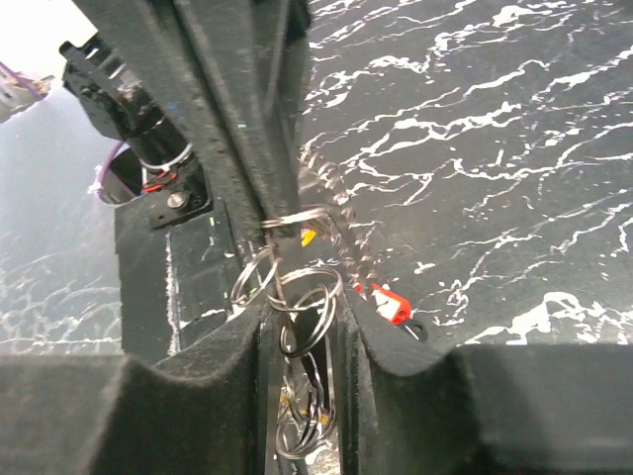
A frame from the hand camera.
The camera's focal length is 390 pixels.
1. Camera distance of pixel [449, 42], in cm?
about 43.6 centimetres
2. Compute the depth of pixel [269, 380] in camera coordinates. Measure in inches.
about 3.9 inches
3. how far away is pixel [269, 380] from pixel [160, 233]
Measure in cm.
about 33.7 centimetres
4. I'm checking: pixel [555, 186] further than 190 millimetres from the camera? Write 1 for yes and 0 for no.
1
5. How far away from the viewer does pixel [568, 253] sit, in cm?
about 28.6 centimetres
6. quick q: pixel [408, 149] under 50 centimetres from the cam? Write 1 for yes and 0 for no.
1
